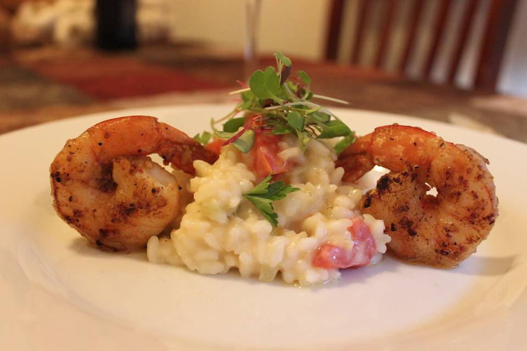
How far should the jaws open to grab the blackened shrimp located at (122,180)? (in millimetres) 54mm
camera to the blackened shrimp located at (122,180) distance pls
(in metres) 0.29m
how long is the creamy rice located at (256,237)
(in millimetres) 80mm
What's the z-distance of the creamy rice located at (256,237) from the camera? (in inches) 11in
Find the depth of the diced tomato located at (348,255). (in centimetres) 28cm
